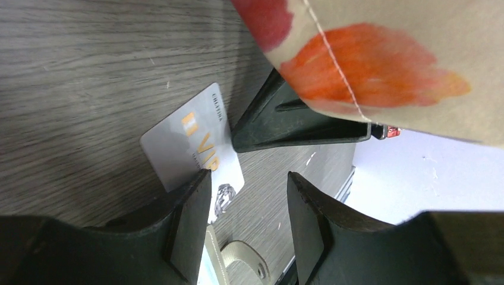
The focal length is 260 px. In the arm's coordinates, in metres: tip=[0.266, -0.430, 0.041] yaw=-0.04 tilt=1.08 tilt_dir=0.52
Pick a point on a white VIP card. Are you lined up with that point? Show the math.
White VIP card: at (186, 143)
Spot straight below the gripper: (217, 165)
Gap right in the image ≈ -0.024 m
Gap up in the image ≈ 0.022 m
Image right, in the arm's axes = (cos(yaw), sin(yaw)) = (cos(-0.04), sin(-0.04)) = (0.999, -0.040)
Image up, in the arm's axes = (-sin(yaw), cos(yaw)) = (0.040, 0.999)
Move = gap right × image right + gap up × image up = -0.024 × (0.999, -0.040) + 0.022 × (0.040, 0.999) = (-0.023, 0.023) m
Goal = tip + move = (0.266, -0.430) + (-0.023, 0.023) = (0.243, -0.407) m
Distance to move = √((-0.023)² + 0.023²) = 0.033 m
Lined up (within 0.02 m)? 0.033 ≥ 0.02, so no
